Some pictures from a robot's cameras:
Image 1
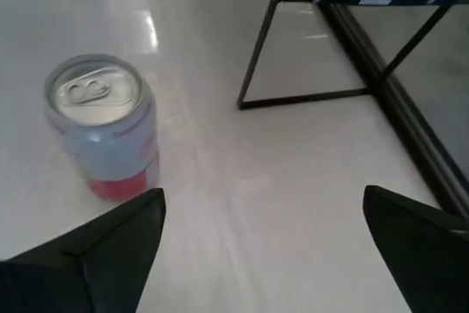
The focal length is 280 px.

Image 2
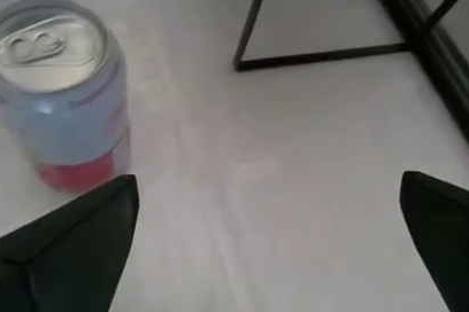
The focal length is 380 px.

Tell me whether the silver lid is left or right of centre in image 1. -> left
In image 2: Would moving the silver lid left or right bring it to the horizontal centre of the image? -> right
